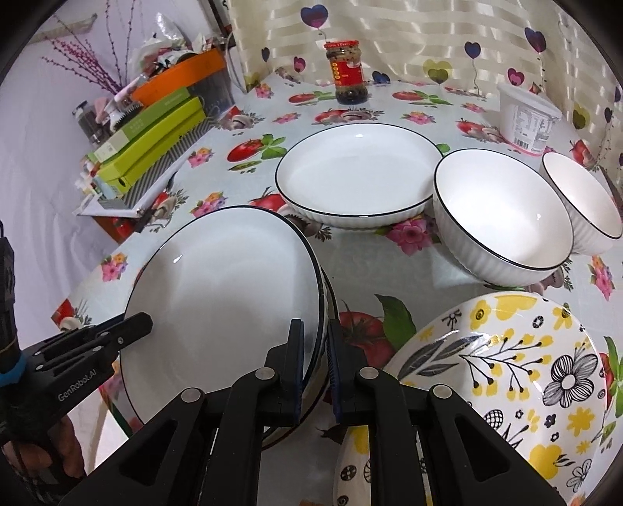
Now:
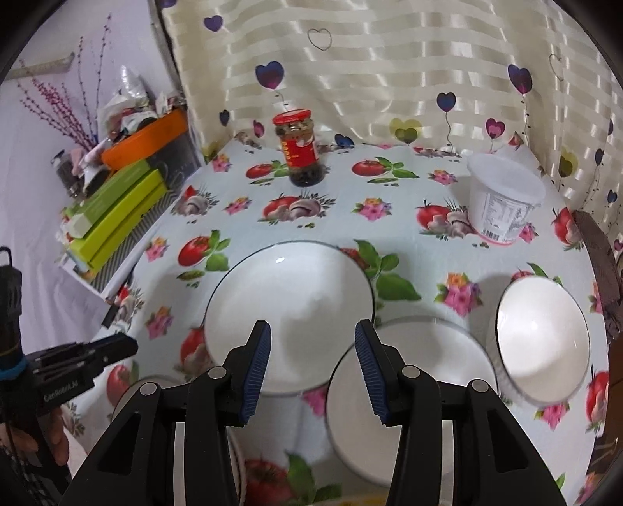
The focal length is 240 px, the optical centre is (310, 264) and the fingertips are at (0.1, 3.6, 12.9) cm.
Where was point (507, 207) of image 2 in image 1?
[533, 117]
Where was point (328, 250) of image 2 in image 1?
[393, 128]
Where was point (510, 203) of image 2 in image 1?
[535, 113]
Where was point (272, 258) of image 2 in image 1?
[343, 134]
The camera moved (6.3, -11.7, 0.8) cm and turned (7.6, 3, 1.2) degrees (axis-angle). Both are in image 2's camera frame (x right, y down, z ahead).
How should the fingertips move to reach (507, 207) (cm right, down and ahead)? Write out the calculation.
Match in image 1: (533, 117)
Lens distortion: too large to triangulate
Depth ≈ 20.2 cm
Right of the camera ≈ 22.8 cm
Down from the camera ≈ -6.6 cm
From the fingertips = (right, down, depth) - fingertips = (22.8, -6.6, 20.2) - (0.1, 3.6, 12.9) = (22.7, -10.2, 7.3) cm
Between the fingers? no
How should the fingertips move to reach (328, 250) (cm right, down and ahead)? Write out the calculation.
Match in image 1: (393, 128)
Lens distortion: too large to triangulate
Depth ≈ 26.2 cm
Right of the camera = (x - centre x) × depth / focal length = (328 - 310) × 26.2 / 240 = 2.0 cm
Down from the camera = (y - centre y) × depth / focal length = (250 - 264) × 26.2 / 240 = -1.5 cm
From the fingertips = (right, down, depth) - fingertips = (2.0, -1.5, 26.2) - (0.1, 3.6, 12.9) = (1.9, -5.1, 13.3) cm
Between the fingers? no
